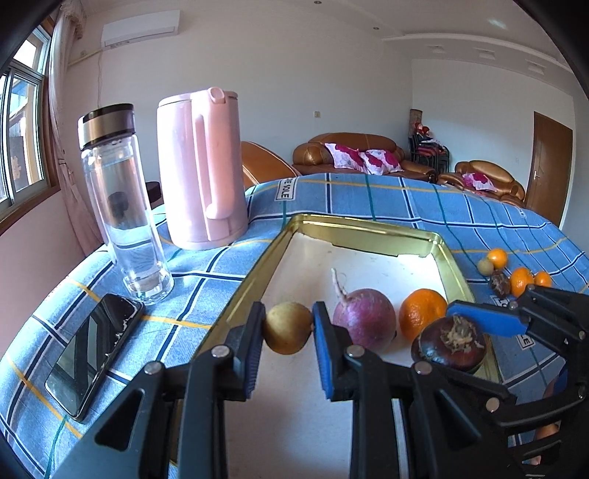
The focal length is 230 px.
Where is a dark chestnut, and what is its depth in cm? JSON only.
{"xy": [450, 345], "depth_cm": 8.6}
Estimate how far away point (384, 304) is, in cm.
14.6
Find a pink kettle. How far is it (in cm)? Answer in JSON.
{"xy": [201, 170], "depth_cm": 24.7}
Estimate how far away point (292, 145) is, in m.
2.561
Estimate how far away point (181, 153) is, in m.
0.248
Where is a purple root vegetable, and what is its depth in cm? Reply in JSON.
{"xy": [363, 319], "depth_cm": 14.0}
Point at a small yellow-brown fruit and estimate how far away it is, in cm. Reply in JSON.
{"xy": [287, 327], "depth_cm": 10.0}
